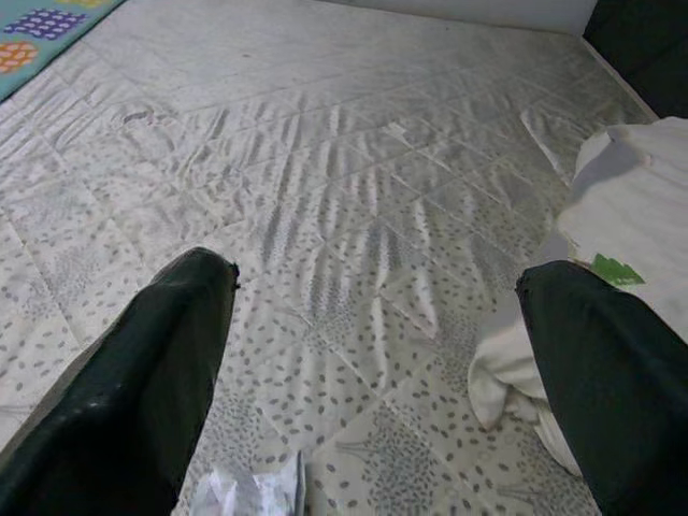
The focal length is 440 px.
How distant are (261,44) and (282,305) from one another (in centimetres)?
69.3

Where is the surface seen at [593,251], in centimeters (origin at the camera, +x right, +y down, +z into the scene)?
(24.2, -0.5, 42.2)

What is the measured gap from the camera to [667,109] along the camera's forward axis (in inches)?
35.46

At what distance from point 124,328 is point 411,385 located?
409mm

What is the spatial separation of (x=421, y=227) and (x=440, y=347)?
0.190 metres

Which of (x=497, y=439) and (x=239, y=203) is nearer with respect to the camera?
(x=497, y=439)

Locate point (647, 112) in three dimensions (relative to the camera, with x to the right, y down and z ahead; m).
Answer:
(0.650, -0.307, 0.931)

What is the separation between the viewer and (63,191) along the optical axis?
579 mm

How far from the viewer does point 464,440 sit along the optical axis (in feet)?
1.348

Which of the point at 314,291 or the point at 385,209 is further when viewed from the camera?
the point at 385,209

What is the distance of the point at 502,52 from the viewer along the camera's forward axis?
41.89 inches

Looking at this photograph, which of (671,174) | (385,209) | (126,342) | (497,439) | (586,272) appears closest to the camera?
(126,342)

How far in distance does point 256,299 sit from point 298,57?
63.3 cm

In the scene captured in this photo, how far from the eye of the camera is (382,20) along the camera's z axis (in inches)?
43.97

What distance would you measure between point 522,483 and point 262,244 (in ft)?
1.234

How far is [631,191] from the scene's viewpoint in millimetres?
479

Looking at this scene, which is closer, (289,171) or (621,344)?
(621,344)

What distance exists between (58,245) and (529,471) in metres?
0.564

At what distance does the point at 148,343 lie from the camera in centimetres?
6.4

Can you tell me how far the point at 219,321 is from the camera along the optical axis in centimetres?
9.1

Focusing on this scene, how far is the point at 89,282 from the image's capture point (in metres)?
0.487

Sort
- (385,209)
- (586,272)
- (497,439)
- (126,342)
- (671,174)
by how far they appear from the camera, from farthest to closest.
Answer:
(385,209)
(671,174)
(497,439)
(586,272)
(126,342)

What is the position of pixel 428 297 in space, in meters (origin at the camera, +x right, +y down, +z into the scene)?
(0.101, 0.050, 0.524)
